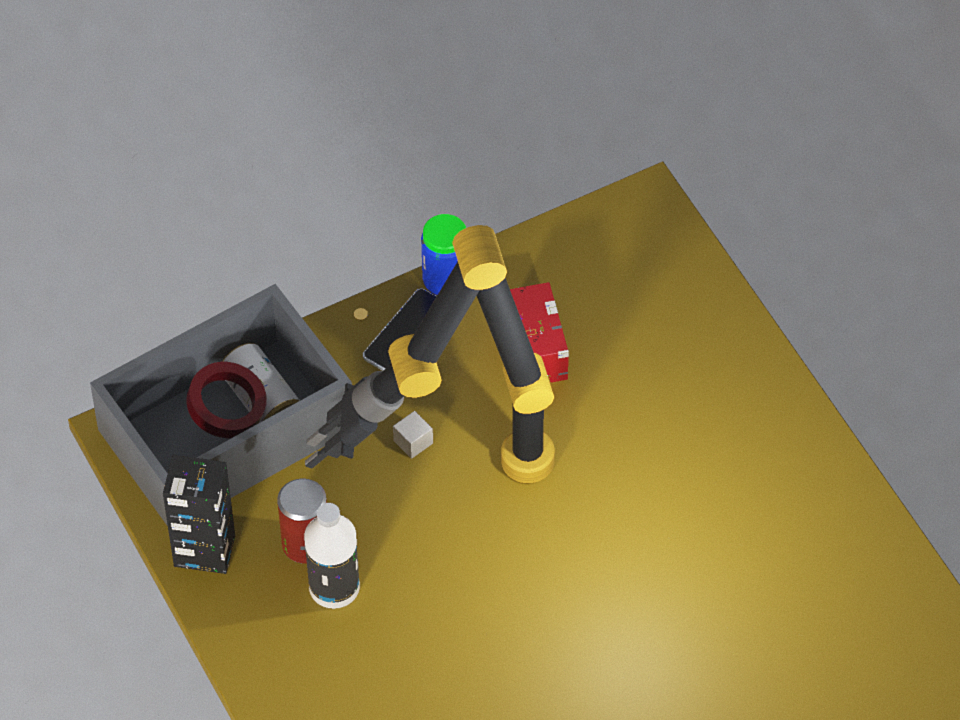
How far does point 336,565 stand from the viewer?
483.9 cm

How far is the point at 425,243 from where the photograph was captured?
5138mm

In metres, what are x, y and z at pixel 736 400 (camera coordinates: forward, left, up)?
(5.115, -0.361, -0.057)

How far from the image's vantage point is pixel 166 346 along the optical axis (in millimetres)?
5029

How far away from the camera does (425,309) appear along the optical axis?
5197mm

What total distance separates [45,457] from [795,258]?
4.303 ft

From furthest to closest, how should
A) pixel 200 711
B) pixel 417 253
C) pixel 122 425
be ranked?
pixel 417 253, pixel 200 711, pixel 122 425

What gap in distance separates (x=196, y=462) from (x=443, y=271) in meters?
0.530

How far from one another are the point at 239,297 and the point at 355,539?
137.0cm

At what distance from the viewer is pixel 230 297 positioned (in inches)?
241.74

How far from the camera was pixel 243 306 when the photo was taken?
5.066m

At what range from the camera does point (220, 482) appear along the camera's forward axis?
4819 millimetres

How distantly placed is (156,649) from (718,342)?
1144 millimetres

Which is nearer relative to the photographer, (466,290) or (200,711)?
(466,290)

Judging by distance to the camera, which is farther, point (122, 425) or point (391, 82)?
point (391, 82)

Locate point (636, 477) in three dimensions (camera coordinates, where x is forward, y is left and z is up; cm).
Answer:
(504.4, -21.8, -16.3)

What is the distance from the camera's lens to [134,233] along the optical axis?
6217 millimetres

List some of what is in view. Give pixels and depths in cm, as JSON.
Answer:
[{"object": "jar", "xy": [439, 249], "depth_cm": 512.4}, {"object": "can", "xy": [298, 514], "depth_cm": 487.2}]
